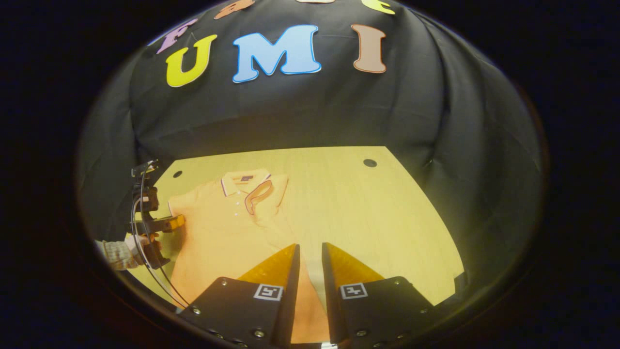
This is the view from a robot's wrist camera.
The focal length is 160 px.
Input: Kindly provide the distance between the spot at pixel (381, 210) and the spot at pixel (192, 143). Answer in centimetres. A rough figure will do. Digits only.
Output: 93
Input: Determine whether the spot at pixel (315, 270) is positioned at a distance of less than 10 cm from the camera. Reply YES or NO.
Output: NO
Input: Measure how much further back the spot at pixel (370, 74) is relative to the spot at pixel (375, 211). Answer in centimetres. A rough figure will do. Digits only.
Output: 8
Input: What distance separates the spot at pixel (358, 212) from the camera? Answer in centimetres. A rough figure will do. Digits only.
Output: 39
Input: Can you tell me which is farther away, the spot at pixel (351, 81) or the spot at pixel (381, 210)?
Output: spot at pixel (351, 81)
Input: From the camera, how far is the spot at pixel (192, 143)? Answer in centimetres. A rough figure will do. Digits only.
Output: 64
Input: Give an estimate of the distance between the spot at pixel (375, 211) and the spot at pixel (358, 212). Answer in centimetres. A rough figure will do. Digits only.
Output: 5
